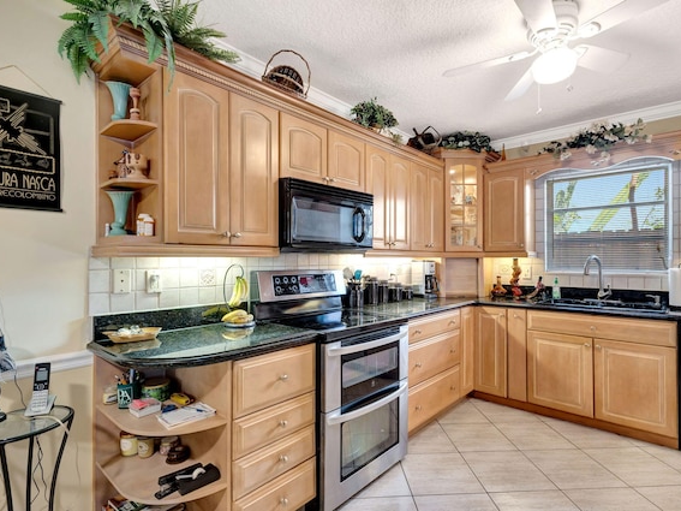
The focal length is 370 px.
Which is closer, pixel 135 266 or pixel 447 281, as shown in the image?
pixel 135 266

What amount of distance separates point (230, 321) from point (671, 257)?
11.8ft

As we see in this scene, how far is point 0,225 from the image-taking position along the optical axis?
62.5 inches

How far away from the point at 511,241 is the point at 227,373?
10.0 ft

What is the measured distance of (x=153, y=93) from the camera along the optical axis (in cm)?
176

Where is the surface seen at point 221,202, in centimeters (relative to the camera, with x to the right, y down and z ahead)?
(-61, -27, 195)

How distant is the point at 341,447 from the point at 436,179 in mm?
2598

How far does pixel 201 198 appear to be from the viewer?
187cm

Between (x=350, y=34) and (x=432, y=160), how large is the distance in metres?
1.69

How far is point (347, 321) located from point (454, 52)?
181 centimetres

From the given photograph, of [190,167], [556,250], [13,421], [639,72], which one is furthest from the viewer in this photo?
[556,250]

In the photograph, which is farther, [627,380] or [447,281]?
[447,281]

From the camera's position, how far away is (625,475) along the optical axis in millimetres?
2287

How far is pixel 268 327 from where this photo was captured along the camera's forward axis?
6.91 feet

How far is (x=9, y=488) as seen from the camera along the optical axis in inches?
55.9

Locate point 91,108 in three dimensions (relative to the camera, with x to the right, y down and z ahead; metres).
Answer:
(-1.20, -0.71, 1.84)

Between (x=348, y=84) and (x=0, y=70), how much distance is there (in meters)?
1.97

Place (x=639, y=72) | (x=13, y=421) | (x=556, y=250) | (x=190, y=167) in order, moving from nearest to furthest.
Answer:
1. (x=13, y=421)
2. (x=190, y=167)
3. (x=639, y=72)
4. (x=556, y=250)

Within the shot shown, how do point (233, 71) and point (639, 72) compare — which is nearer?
point (233, 71)

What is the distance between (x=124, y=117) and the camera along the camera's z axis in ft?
5.92

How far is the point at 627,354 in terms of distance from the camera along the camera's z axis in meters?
2.72

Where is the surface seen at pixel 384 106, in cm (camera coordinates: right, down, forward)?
(38, -127, 316)

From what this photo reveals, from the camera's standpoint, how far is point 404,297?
3566 millimetres
